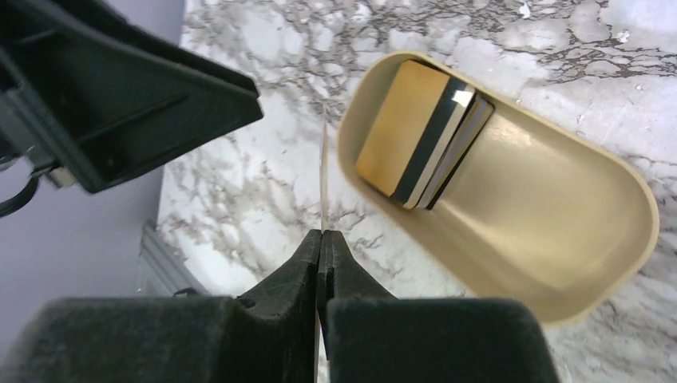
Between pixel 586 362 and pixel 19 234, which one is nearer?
pixel 586 362

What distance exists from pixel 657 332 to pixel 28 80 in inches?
12.33

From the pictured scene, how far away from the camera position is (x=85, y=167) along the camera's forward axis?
14.8 centimetres

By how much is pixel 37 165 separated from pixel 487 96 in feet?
0.80

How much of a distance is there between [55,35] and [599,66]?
262 millimetres

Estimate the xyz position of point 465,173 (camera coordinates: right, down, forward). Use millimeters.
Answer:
(87, -14, 240)

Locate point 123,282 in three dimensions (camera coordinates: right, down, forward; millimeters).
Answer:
(-408, 165, 643)

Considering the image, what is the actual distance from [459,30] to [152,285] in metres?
0.63

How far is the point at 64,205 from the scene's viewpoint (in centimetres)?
52.3

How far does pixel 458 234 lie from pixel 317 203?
145mm

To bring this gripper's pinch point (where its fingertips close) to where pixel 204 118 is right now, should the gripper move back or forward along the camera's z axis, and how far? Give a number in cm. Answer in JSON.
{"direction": "forward", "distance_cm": 2.0}

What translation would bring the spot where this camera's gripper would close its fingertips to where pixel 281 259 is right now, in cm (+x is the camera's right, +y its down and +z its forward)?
(-5.9, 5.4, 23.1)

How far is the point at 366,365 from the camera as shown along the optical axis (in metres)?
0.03

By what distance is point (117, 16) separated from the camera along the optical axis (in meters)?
0.18

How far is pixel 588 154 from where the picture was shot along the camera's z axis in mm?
192

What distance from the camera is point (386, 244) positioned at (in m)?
0.29

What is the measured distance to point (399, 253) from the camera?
0.926ft

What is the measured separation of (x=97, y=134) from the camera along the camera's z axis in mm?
149

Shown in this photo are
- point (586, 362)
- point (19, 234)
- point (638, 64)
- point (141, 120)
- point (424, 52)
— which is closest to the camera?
point (141, 120)

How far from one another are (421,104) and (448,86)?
2.0cm

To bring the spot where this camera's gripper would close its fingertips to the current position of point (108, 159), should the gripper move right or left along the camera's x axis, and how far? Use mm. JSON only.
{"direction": "left", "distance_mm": 100}

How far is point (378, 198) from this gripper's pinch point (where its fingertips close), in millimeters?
109

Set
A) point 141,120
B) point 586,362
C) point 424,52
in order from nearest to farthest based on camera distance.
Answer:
point 141,120 < point 586,362 < point 424,52

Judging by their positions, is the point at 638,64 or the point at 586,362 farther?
the point at 586,362

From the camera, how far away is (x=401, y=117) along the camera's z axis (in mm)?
237

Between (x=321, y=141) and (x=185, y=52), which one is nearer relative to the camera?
(x=185, y=52)

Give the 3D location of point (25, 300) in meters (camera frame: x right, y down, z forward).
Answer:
(-0.494, 0.167, 0.537)
